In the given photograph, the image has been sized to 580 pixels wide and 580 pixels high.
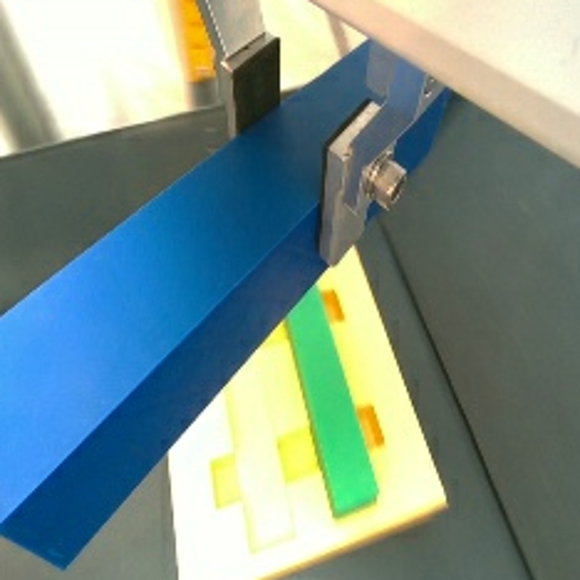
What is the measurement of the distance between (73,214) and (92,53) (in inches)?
5.57

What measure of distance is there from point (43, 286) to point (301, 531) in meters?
0.284

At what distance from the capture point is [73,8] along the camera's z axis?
0.395 m

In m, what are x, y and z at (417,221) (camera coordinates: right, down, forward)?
(0.161, -0.065, 0.494)

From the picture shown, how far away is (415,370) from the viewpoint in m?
0.450

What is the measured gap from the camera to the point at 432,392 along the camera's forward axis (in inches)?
17.27

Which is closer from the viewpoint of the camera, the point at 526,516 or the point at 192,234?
the point at 192,234

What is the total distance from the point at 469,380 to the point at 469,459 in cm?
6.1

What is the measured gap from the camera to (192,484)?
34.0 centimetres

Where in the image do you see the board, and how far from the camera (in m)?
[390, 410], 0.372 m

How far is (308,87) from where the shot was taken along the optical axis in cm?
15.1

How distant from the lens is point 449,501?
0.391 m

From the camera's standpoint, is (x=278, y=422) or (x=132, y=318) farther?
(x=278, y=422)

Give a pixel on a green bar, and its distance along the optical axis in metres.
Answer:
[338, 422], 0.339 metres

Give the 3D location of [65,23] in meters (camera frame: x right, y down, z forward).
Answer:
(-0.243, -0.217, 0.400)

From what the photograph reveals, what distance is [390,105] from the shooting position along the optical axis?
0.107m

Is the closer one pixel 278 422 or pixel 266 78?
pixel 266 78

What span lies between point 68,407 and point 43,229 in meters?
0.405

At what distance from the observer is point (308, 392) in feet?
1.150
